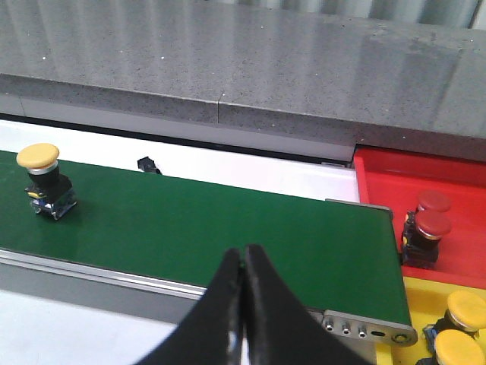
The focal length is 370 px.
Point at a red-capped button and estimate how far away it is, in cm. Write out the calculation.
Pixel: (433, 222)
Edges: (416, 223), (450, 223)
Size in pixels = 450 - 416 = 34 px
Physical size ~ 3.7 cm
Depth = focal length * physical size / size in pixels = 370 * 3.7 / 34 = 40.3 cm
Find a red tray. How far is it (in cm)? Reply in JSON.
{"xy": [392, 176], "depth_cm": 60.4}
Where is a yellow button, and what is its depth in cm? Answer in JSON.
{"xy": [39, 155], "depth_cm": 36.4}
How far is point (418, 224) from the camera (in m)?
0.423
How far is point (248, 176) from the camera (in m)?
0.595
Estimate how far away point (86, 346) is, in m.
0.366
